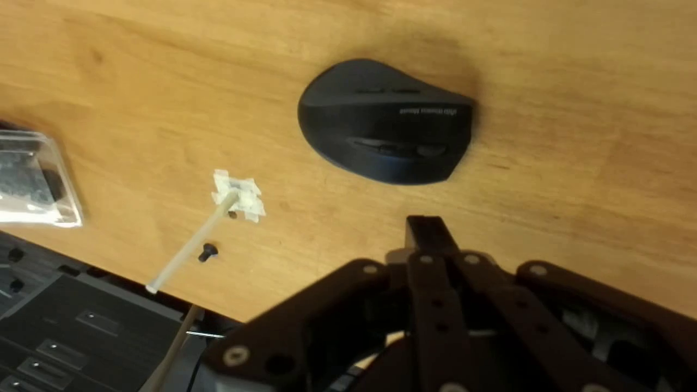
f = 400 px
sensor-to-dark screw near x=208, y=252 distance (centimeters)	38.1
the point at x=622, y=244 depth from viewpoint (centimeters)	24.3
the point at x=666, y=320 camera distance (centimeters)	9.8
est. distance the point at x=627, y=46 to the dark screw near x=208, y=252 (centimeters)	35.1
